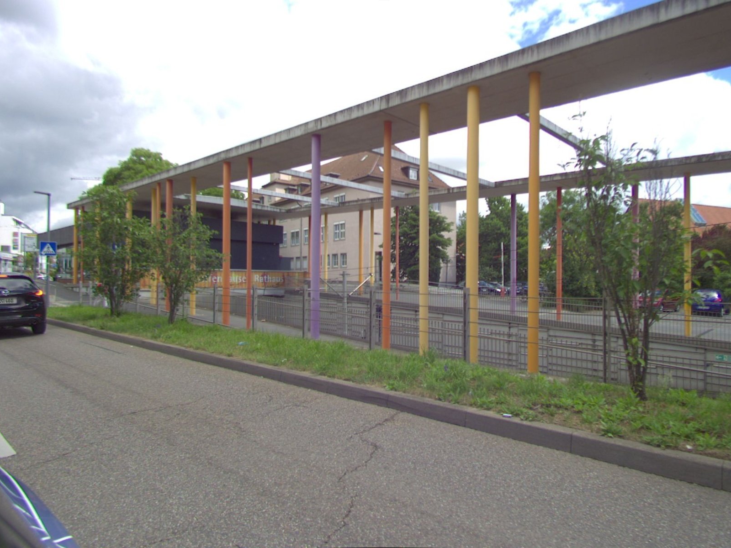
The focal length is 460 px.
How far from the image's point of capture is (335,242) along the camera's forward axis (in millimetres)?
55281

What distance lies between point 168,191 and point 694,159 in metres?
22.5

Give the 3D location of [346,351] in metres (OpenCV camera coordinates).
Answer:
(-0.58, 2.42, 14.73)

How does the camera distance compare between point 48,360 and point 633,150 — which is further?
point 48,360

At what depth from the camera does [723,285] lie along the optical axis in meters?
29.4

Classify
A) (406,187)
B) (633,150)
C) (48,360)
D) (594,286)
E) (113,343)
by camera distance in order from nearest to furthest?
(633,150)
(48,360)
(113,343)
(594,286)
(406,187)

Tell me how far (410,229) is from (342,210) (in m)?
11.1

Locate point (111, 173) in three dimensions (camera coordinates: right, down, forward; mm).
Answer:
(-33500, -12896, 61989)

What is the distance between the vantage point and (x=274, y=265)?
37.0 metres

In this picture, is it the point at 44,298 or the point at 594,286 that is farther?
the point at 594,286

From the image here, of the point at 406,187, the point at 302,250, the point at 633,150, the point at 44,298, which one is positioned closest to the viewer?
the point at 633,150

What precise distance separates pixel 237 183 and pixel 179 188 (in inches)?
165

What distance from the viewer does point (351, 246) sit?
5245 centimetres

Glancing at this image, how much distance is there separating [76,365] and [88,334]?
4281 mm

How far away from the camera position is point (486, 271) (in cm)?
5224

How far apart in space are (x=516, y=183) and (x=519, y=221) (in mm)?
36804

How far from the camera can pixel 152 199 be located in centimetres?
2814

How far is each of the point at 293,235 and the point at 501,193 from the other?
44.2m

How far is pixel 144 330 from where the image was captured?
11.7m

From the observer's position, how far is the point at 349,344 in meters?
15.9

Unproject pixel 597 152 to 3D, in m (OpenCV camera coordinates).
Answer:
(2.32, -1.18, 4.44)

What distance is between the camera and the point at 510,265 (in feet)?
178

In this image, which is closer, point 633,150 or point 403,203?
point 633,150
